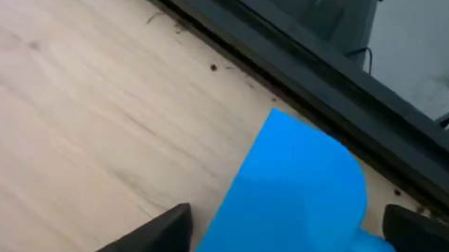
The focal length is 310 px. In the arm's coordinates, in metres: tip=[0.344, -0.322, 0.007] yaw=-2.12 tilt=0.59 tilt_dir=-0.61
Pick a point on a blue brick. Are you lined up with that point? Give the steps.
Blue brick: pixel (287, 211)
Going straight down, the gripper lands at: (289, 218)
Error right in the picture ≈ -0.006 m
Error up in the picture ≈ 0.000 m
Picture right, in the arm's axes = (cos(yaw), sin(yaw)) = (cos(-2.12), sin(-2.12)) = (-0.522, -0.853)
Picture up, in the arm's axes = (-sin(yaw), cos(yaw)) = (0.853, -0.522)
Move = error right × picture right + error up × picture up = -0.006 × (-0.522, -0.853) + 0.000 × (0.853, -0.522) = (0.003, 0.005) m
New position = tip + move = (0.344, -0.322) + (0.003, 0.005) = (0.347, -0.317) m
Distance to move = √(0.003² + 0.005²) = 0.006 m
Lined up (within 0.02 m)? 0.006 < 0.02, so yes
